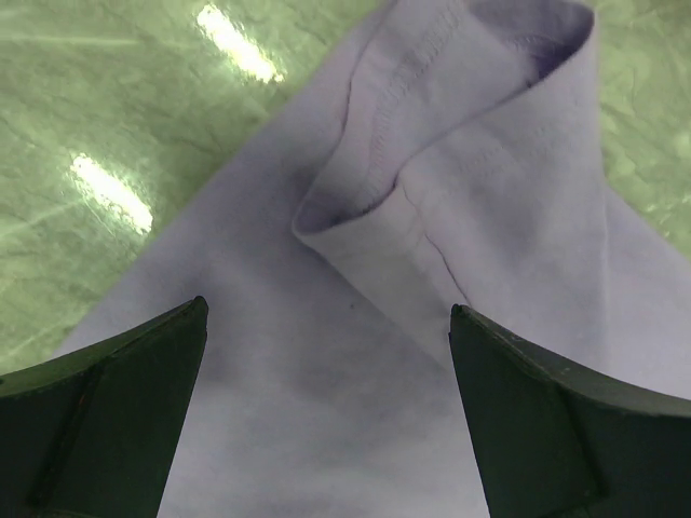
From the viewpoint of this photo, the spot at (42,344) is 0.152 meters away.
The spot at (111,45) and the spot at (272,300) differ in depth, and the closer of them is the spot at (111,45).
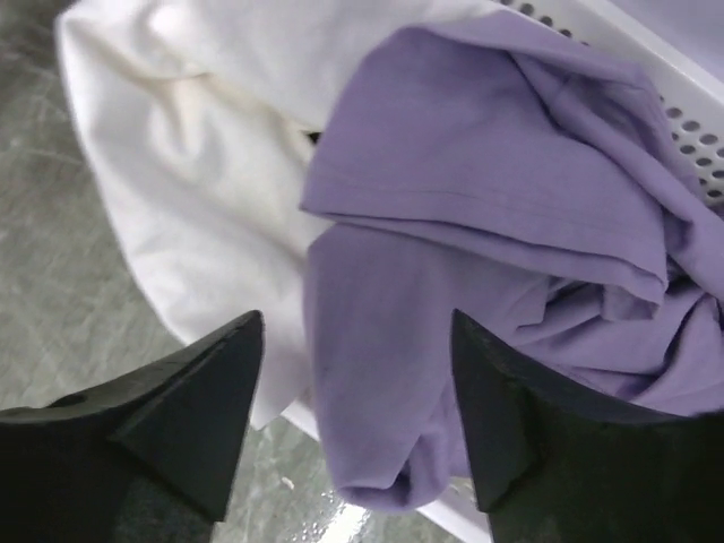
From the viewpoint of this photo, the spot at (647,321) is 0.198 meters away.
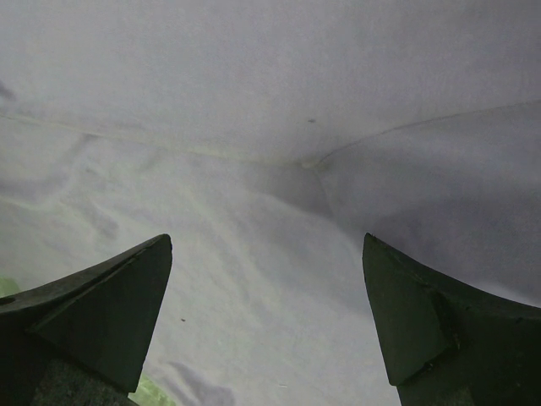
From the viewpoint of this photo, the spot at (221,63) is 0.157 meters away.
